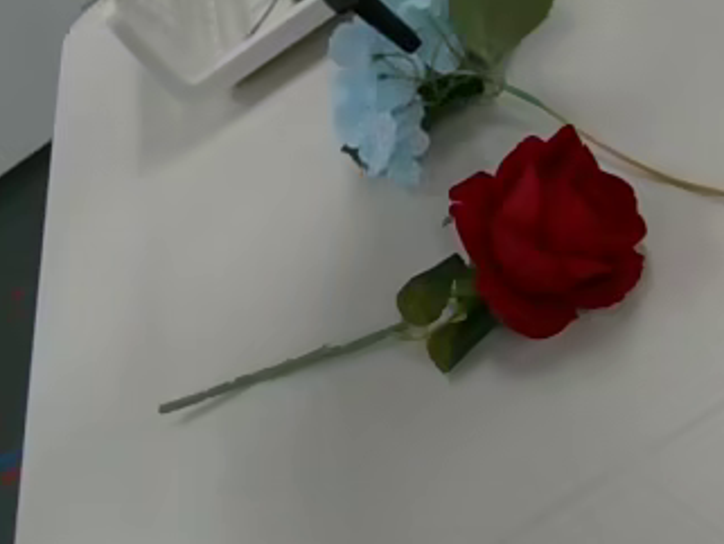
Give me the width of the red flower, please. Answer: Just about 8.6 cm.
Distance from the dark leaf near column 420, row 301 to the red flower near column 546, row 235? Answer: I get 8.4 cm.
Please tell me the depth of the red flower as seen from the camera. Answer: It's 40.6 cm away.
